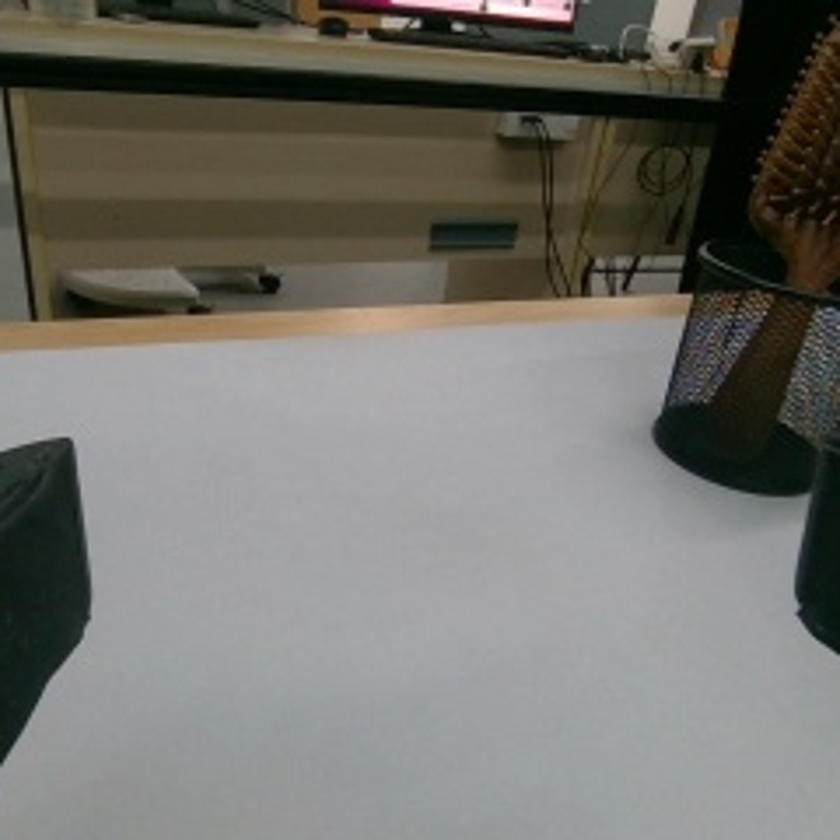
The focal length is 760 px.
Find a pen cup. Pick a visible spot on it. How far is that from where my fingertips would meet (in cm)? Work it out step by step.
Where the fingertips would meet: pixel (430, 463), depth ≈ 11.2 cm
Pen cup: pixel (778, 344), depth ≈ 32.4 cm
Ahead = object depth - fingertip depth = 32.4 - 11.2 = 21.2 cm
Right of the fingertips ≈ 17.0 cm
Down from the fingertips ≈ -3.8 cm
Distance = sqrt(ahead^2 + right^2 + down^2) = sqrt(21.2^2 + 17.0^2 + (-3.8)^2) = 27.4 cm
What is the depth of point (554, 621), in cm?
26.6
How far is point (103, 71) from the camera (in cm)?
99.3
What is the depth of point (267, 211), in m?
1.487
